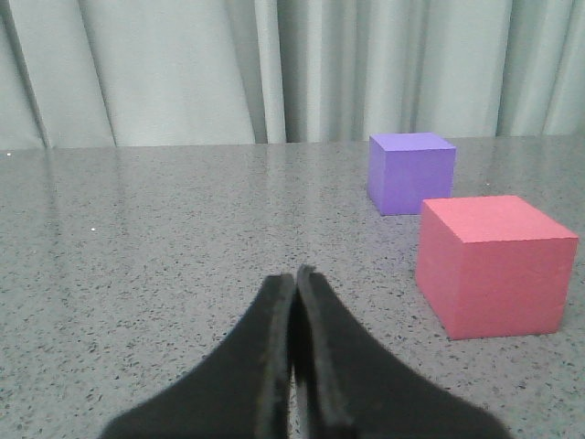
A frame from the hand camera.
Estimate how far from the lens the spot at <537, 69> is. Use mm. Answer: Approx. 624 millimetres
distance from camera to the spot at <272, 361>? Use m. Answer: Approx. 0.075 metres
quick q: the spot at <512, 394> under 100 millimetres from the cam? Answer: No
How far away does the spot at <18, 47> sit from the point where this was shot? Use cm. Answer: Approx. 58.6 centimetres
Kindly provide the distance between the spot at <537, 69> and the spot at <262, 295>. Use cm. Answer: Approx. 65.5 centimetres
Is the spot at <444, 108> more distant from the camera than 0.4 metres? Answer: Yes
